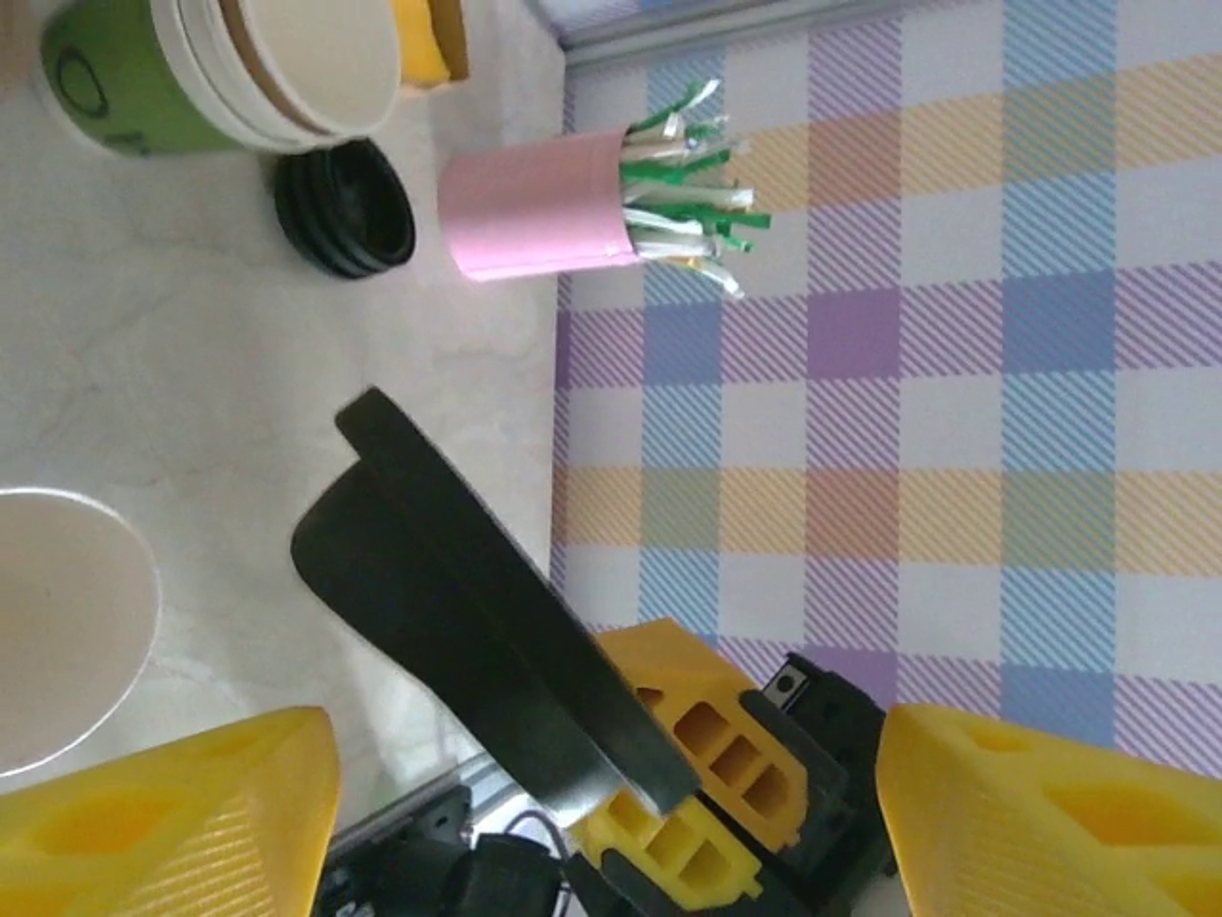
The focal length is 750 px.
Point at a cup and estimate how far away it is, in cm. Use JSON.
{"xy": [79, 572], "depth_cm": 27.5}
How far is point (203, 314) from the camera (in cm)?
40.6
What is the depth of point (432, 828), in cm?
57.8
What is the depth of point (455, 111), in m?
0.623
